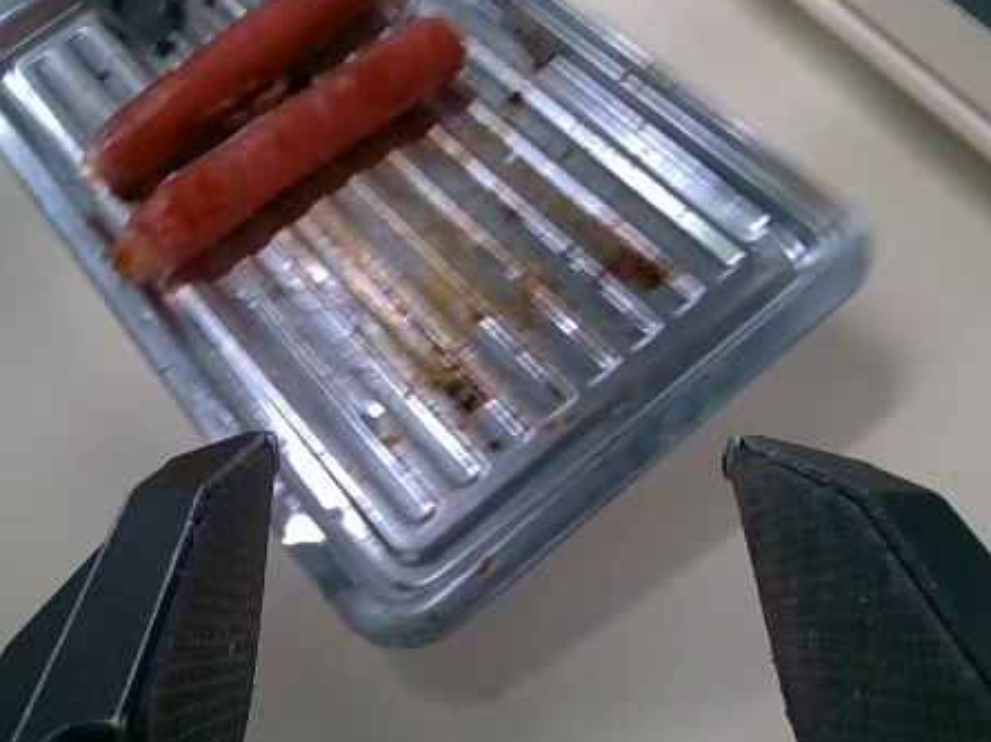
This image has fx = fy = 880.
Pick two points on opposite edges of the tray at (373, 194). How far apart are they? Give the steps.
Physical size ≈ 16.7 cm
Opposite edges: (155, 370), (588, 21)
Size in pixels = √((588 − 155)² + (370 − 21)²) = 556 px
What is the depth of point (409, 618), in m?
0.192
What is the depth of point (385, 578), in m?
0.198
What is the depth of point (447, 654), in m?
0.189
